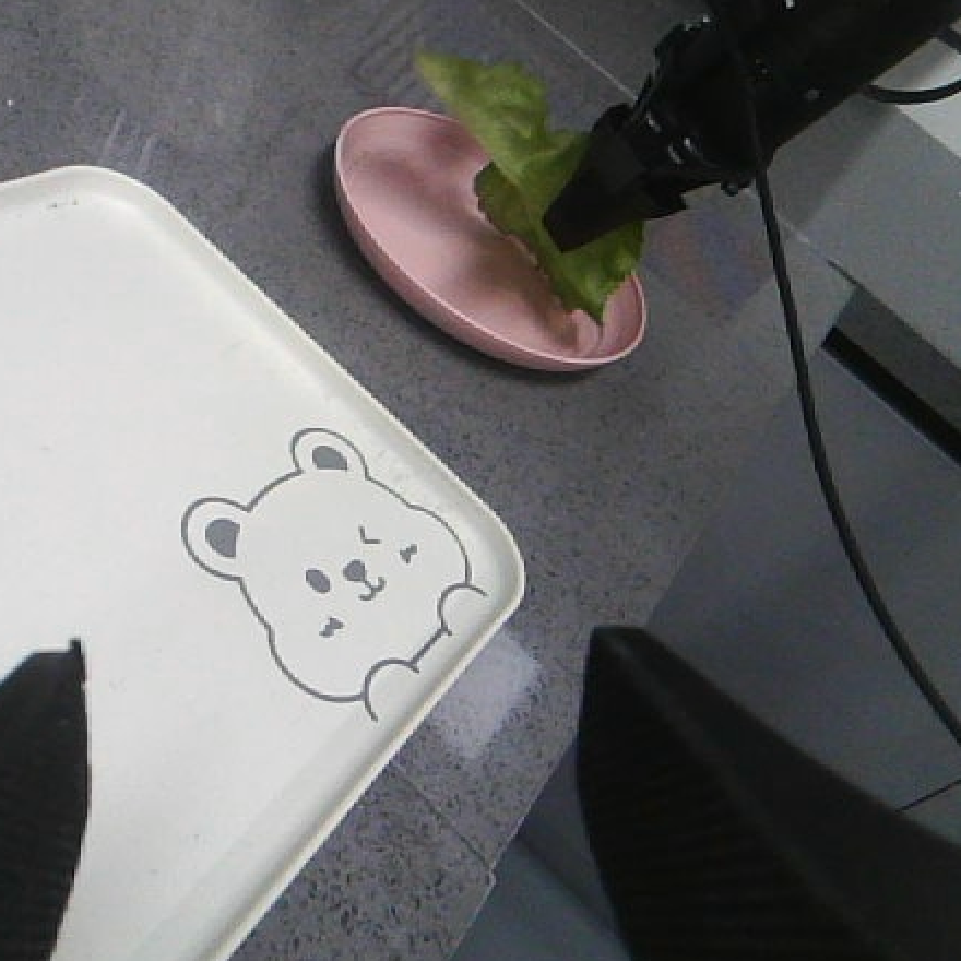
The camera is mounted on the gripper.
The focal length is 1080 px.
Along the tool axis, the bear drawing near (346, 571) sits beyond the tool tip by 10 in.
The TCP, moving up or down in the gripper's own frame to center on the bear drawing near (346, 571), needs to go 5 in down.
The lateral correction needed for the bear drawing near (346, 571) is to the right.
